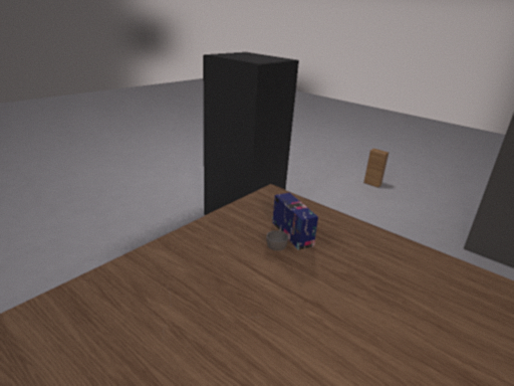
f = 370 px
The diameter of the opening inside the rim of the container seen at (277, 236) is 0.039 m.
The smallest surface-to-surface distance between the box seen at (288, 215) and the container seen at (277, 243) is 0.010 m.
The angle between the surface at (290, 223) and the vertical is 0 degrees.
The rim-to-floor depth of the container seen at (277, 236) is 0.016 m.
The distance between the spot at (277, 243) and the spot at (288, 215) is 0.063 m.
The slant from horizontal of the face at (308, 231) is 90 degrees.
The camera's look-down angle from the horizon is 26 degrees.
